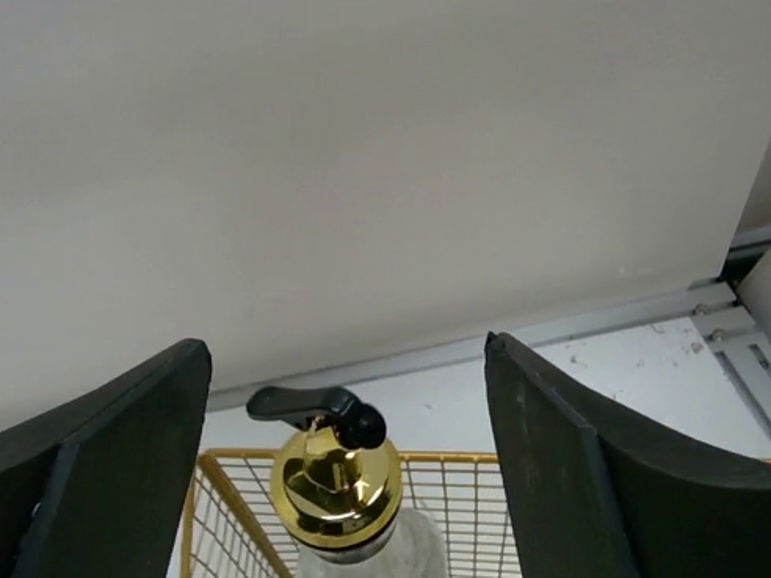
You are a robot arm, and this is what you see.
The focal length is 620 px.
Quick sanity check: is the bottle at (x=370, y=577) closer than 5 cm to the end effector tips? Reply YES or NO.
NO.

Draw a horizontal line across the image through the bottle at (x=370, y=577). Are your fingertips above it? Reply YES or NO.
YES.

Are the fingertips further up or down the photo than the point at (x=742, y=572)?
Up.

